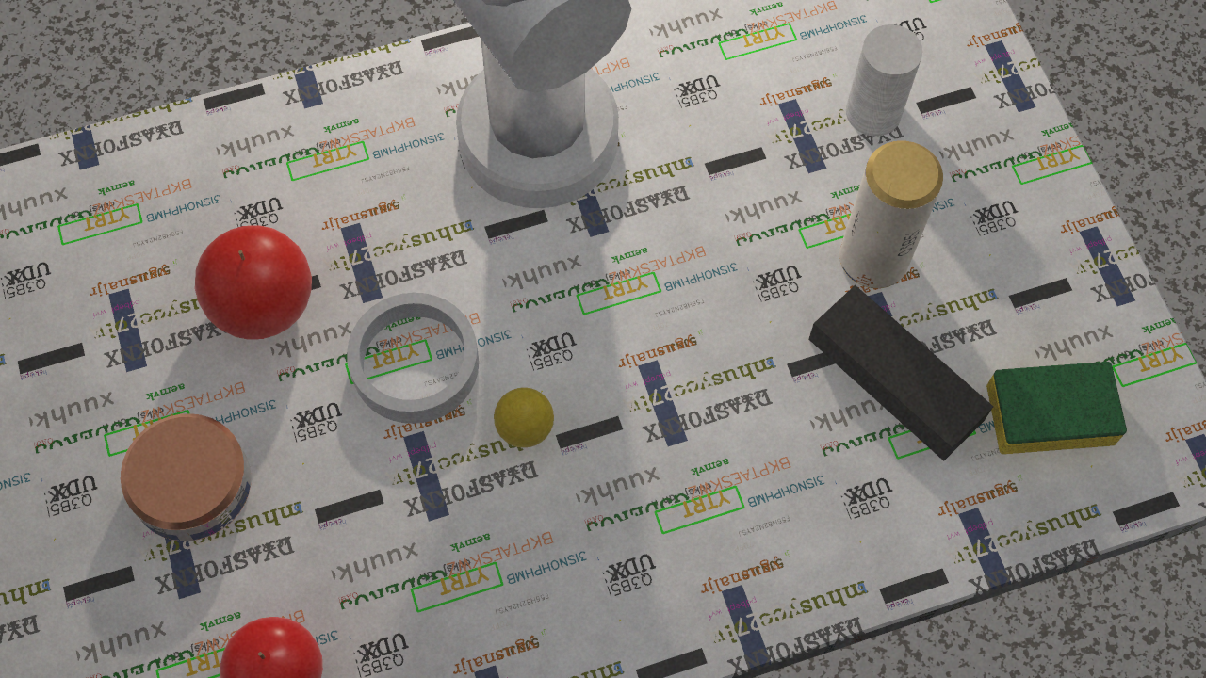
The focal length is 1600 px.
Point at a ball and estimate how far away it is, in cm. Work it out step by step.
Location: (524, 417)
Endpoints: (502, 396), (544, 438)
Size in pixels = √((544 - 502)² + (438 - 396)²) = 59 px
True size ≈ 4.2 cm
Distance = focal length × true size / size in pixels = 1600 × 4.2 / 59 = 113.9 cm
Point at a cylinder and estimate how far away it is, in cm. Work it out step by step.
Location: (883, 79)
Endpoints: (856, 71), (910, 89)
Size in pixels = √((910 - 856)² + (89 - 71)²) = 57 px
True size ≈ 4.3 cm
Distance = focal length × true size / size in pixels = 1600 × 4.3 / 57 = 120.7 cm
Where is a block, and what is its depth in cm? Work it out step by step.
Location: (900, 372)
Endpoints: (830, 309), (969, 434)
Size in pixels = √((969 - 830)² + (434 - 309)²) = 187 px
True size ≈ 13.4 cm
Distance = focal length × true size / size in pixels = 1600 × 13.4 / 187 = 114.7 cm
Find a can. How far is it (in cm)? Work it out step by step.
Location: (889, 213)
Endpoints: (855, 200), (924, 228)
Size in pixels = √((924 - 855)² + (228 - 200)²) = 74 px
True size ≈ 5.2 cm
Distance = focal length × true size / size in pixels = 1600 × 5.2 / 74 = 112.4 cm
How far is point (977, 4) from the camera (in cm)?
131.1
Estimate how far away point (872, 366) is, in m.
1.148
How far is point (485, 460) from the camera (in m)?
1.148
